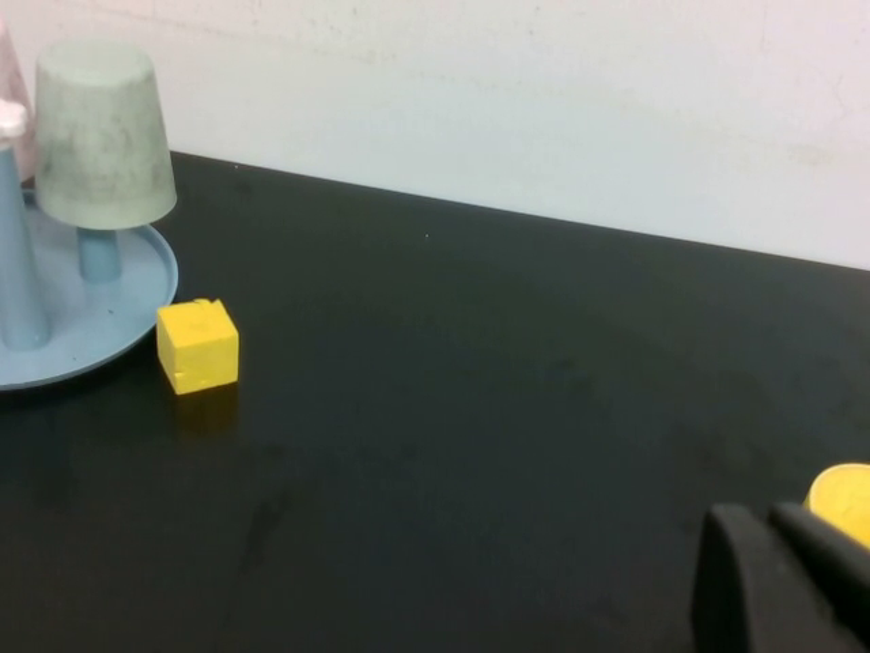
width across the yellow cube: 0.039 m
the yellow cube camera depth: 0.362 m
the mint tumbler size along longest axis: 0.083 m
